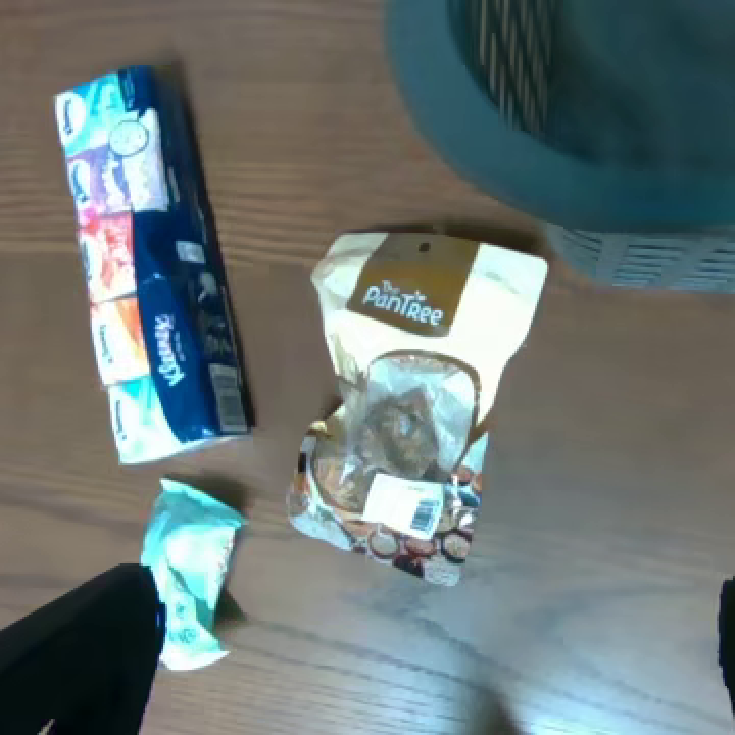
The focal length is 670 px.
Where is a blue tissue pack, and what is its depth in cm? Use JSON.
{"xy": [150, 246], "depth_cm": 42.9}
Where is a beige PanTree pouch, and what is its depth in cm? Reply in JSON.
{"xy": [425, 295], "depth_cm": 41.0}
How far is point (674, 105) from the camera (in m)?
0.444
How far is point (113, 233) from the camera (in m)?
0.430
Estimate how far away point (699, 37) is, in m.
0.445
